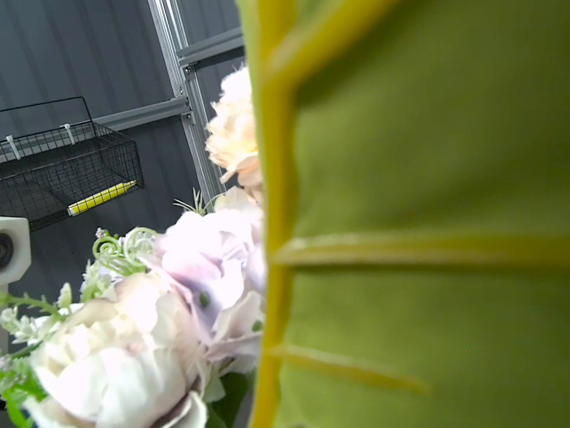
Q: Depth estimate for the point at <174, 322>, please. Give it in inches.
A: Roughly 4.4 inches
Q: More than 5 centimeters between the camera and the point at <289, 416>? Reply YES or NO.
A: YES
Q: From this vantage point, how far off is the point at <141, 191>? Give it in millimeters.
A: Roughly 766 millimeters
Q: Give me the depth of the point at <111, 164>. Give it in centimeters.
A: Roughly 68.6 centimeters
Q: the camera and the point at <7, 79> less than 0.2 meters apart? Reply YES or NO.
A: NO
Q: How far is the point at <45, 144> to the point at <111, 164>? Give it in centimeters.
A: Roughly 11.5 centimeters
